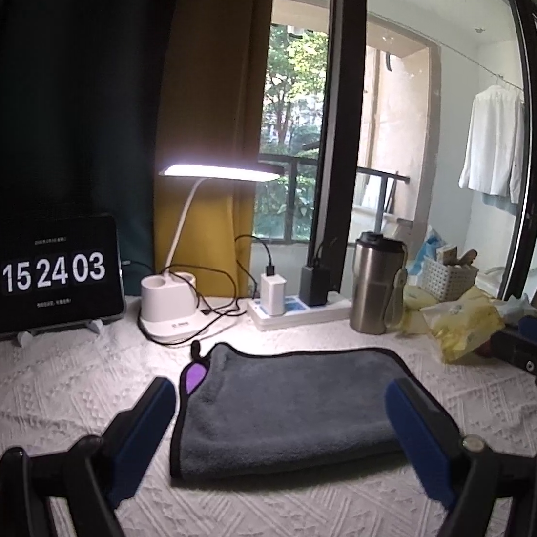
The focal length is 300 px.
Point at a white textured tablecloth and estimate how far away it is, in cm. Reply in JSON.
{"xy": [51, 407], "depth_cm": 25.3}
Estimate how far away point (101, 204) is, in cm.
43.6
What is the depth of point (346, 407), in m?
0.32
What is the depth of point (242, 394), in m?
0.32
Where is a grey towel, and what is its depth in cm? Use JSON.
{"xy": [295, 407], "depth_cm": 31.3}
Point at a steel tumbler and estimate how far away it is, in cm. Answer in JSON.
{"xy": [376, 289], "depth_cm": 46.4}
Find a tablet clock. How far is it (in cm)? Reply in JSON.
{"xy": [56, 275], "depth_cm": 38.7}
